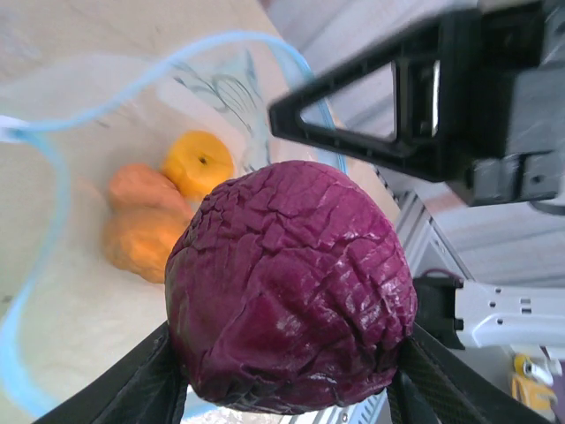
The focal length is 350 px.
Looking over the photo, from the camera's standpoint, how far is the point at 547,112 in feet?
0.362

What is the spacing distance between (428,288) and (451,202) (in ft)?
1.090

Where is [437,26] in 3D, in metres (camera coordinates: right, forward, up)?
(0.057, 0.123, 0.066)

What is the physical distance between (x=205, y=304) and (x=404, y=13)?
23.79 inches

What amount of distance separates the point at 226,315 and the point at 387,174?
0.677m

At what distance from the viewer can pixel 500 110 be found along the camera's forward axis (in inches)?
4.52

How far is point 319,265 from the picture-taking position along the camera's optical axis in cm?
7.7

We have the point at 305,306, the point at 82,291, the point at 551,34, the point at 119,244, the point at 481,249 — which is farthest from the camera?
the point at 481,249

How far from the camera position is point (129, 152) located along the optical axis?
1.212 feet

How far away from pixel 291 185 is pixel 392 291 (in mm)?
36

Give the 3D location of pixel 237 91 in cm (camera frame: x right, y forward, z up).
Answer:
(-5.8, 49.0, 16.9)

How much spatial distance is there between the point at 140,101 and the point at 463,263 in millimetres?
686

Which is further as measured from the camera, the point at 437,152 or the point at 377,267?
the point at 437,152

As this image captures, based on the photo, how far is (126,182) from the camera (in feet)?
1.010

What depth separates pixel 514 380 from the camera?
2.336ft

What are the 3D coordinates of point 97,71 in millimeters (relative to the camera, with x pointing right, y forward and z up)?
(-199, 373, 152)

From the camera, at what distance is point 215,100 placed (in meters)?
0.461

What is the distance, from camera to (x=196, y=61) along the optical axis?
460 mm

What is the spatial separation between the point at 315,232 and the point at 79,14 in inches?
17.28

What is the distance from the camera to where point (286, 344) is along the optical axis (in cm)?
7.3

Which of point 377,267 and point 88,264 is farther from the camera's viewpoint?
point 88,264

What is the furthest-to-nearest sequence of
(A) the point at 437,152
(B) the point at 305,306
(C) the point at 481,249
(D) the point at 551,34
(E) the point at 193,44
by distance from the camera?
(C) the point at 481,249 → (E) the point at 193,44 → (A) the point at 437,152 → (D) the point at 551,34 → (B) the point at 305,306

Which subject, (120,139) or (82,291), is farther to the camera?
(120,139)
